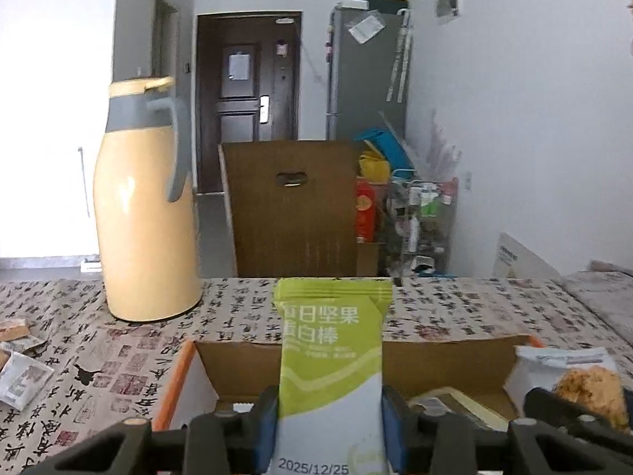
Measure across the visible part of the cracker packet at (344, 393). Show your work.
True span ≈ 3.5 cm
Edge pixels: (279, 393), (381, 394)
Span in the image = sqrt((381 - 279)^2 + (394 - 393)^2) = 102 px
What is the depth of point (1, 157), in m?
2.134
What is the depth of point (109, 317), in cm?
51.6
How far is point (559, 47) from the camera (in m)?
1.018
